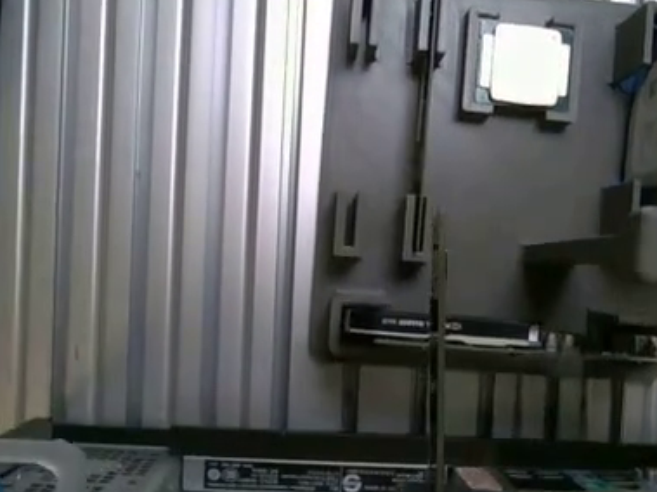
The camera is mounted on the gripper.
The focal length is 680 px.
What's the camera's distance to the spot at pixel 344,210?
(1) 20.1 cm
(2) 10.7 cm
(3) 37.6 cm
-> 3
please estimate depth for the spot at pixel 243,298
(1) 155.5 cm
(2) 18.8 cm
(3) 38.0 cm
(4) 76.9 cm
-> 3
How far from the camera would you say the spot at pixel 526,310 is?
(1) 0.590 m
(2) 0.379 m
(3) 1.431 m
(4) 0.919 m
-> 2
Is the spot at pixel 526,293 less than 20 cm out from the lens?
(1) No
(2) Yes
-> 1
